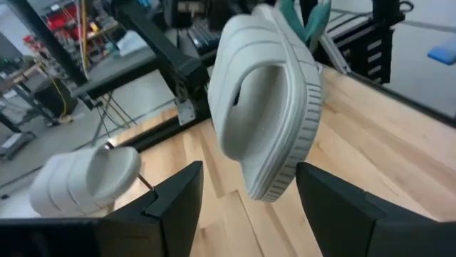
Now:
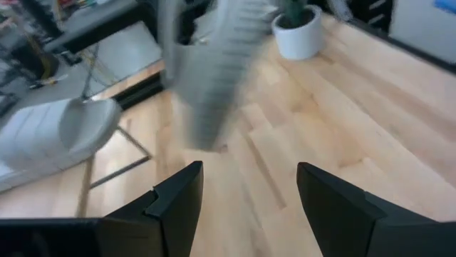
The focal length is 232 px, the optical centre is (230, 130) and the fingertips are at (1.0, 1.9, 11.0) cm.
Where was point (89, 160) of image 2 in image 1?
[110, 207]
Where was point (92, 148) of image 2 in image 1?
[115, 195]
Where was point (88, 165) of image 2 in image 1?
[108, 210]
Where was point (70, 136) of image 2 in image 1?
[95, 183]
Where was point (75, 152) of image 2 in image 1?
[99, 198]
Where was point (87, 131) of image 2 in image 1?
[110, 179]
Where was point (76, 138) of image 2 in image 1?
[100, 185]
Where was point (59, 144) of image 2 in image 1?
[85, 191]
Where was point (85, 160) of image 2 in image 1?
[106, 206]
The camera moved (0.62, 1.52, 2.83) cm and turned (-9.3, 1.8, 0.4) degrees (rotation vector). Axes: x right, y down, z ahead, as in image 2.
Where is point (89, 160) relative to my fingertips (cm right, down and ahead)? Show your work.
Same point in image 1: (110, 207)
Lens distortion: small
Without the rotation = (110, 207) rotated by (9.3, -1.8, -0.4) degrees = (106, 169)
Shift in x = 106 - 89 = 17 px
Pixels from centre = 106 - 230 = -124 px
Depth = (focal length · move right - pixels from centre · move ahead) / shift = (232 · 0.62 - (-124) · 2.83) / 17 = (143.84 - (-350.92)) / 17 = 494.76 / 17 = 29.1 cm
Right of the camera ≈ -17.9 cm
Down from the camera ≈ 3.9 cm
From the fingertips = (right, down, depth) - fingertips = (-17.9, 3.9, 29.1) - (1.0, 1.9, 11.0) = (-18.9, 2.0, 18.1) cm
If I closed now, would that point be between the fingertips? no
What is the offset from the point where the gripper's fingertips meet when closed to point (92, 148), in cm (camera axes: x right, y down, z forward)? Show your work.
Same point in image 1: (115, 195)
Lens distortion: small
Without the rotation = (115, 195) rotated by (9.3, -1.8, -0.4) degrees = (110, 157)
Shift in x = 110 - 92 = 18 px
Pixels from centre = 110 - 230 = -120 px
Depth = (focal length · move right - pixels from centre · move ahead) / shift = (232 · 0.62 - (-120) · 2.83) / 18 = (143.84 - (-339.6)) / 18 = 483.44 / 18 = 26.9 cm
Right of the camera = (x - centre x) · depth / focal length = (92 - 230) · 26.9 / 232 = -16.0 cm
Down from the camera = (y - centre y) · depth / focal length = (148 - 130) · 26.9 / 232 = 2.1 cm
From the fingertips = (right, down, depth) - fingertips = (-16.0, 2.1, 26.9) - (1.0, 1.9, 11.0) = (-17.0, 0.2, 15.9) cm
If I closed now, would that point be between the fingertips? no
